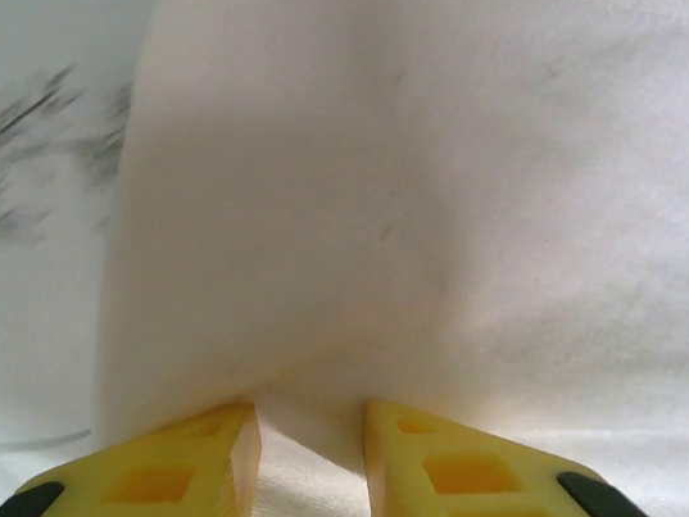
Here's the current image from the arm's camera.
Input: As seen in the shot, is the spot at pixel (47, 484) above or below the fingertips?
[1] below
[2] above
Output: [1] below
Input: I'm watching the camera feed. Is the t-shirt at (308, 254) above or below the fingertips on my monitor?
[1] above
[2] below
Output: [1] above
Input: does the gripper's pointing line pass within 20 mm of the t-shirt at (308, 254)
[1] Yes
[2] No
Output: [2] No
